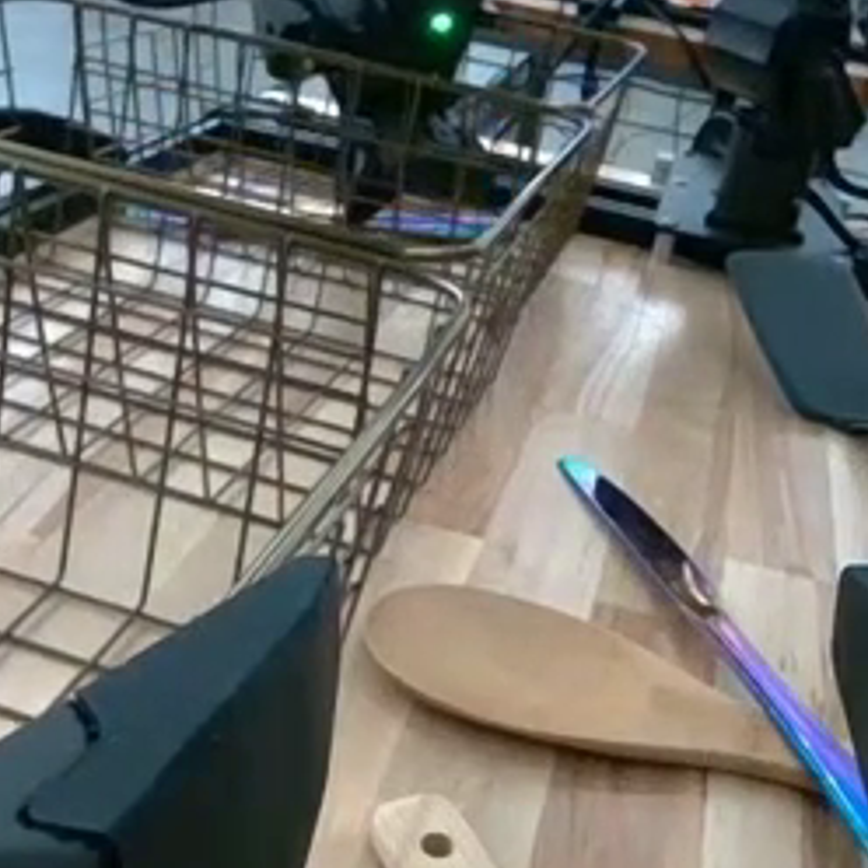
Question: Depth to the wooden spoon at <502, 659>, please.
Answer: roughly 359mm

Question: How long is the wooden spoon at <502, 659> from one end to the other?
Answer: roughly 139mm

